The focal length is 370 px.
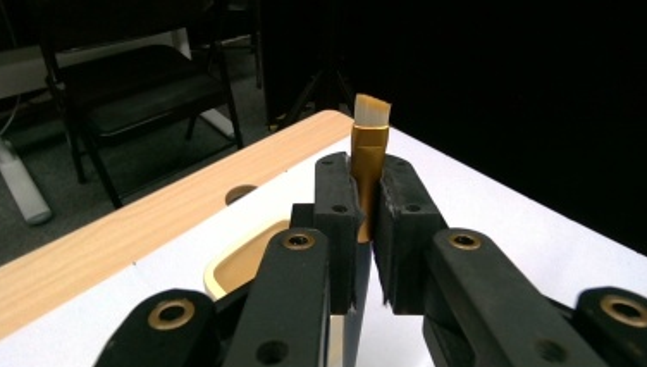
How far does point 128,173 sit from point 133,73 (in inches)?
17.77

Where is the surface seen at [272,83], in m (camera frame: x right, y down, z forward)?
(-0.190, -0.376, 1.420)

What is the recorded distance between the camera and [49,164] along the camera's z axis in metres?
1.39

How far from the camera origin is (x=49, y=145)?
4.826ft

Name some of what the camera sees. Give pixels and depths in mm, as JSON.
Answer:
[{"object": "small brush", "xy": [369, 147], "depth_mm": 99}]

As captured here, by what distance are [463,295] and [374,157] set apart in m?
0.05

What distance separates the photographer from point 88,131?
3.035ft

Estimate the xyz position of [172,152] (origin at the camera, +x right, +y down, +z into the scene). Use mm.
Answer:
(-588, -121, 1484)

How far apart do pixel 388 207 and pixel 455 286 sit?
0.091 ft

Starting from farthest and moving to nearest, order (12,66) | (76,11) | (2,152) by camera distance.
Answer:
1. (2,152)
2. (12,66)
3. (76,11)

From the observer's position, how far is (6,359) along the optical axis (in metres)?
0.30

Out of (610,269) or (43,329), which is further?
(610,269)

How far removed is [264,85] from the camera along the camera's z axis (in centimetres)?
141.3

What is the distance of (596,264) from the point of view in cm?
39.2

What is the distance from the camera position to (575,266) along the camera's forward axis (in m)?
0.39

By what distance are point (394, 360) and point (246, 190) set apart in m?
0.27

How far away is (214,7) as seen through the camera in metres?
1.02

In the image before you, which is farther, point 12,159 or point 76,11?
point 12,159
